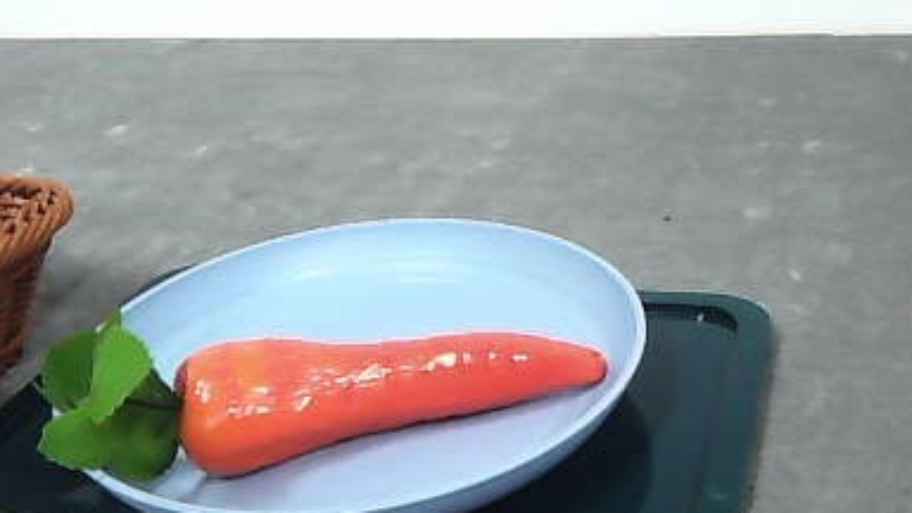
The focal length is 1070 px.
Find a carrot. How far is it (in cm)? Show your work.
Position in the image: (264, 397)
Opposite edges: (181, 421), (524, 332)
Apparent size = √((524 - 181)² + (421 - 332)²) = 354 px
Physical size ≈ 11.4 cm
Distance from the camera = focal length × physical size / apparent size = 1070 × 11.4 / 354 = 34.5 cm
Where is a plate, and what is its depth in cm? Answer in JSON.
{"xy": [395, 276], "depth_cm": 43.6}
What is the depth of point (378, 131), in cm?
62.8
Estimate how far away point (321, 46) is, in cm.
79.2
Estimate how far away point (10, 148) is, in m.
0.660
